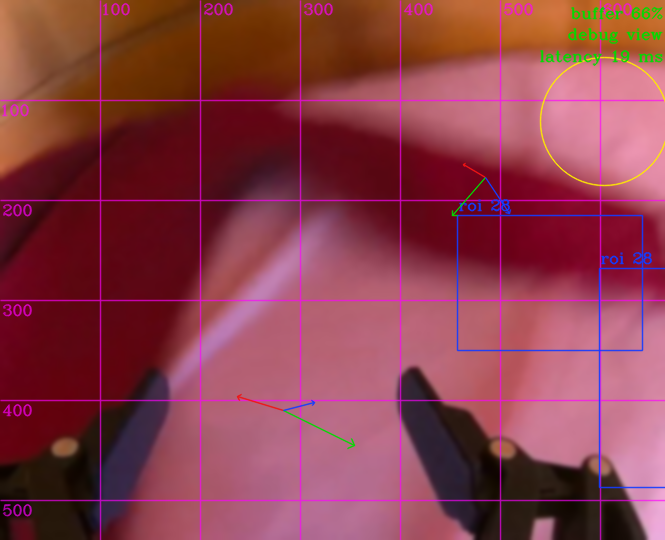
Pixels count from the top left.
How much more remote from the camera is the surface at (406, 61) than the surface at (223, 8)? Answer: Approximately 10.4 cm
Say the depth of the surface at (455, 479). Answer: Approximately 7.7 cm
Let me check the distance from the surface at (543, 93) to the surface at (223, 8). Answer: Approximately 43.6 cm
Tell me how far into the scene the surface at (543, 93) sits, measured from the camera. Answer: Approximately 40.7 cm
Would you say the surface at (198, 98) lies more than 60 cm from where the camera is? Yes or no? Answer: No
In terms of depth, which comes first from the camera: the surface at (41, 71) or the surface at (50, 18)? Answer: The surface at (50, 18)
